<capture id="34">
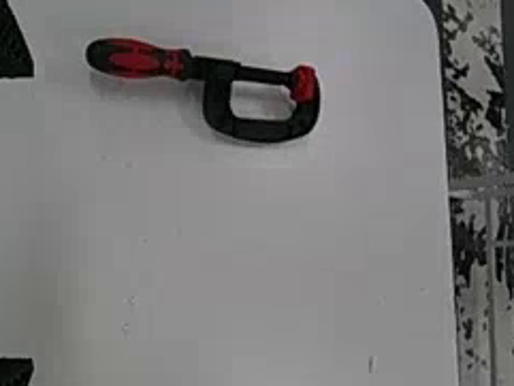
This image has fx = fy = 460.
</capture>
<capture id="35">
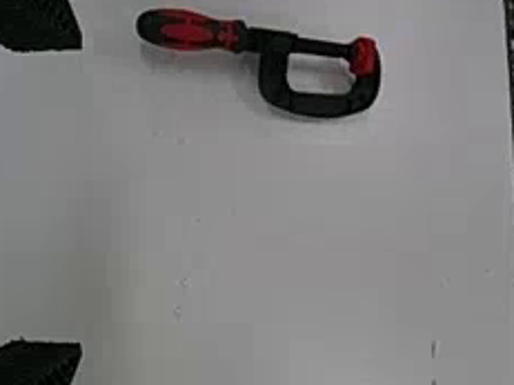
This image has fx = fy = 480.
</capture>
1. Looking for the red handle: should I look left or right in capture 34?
Left
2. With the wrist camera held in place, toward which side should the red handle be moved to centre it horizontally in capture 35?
Right
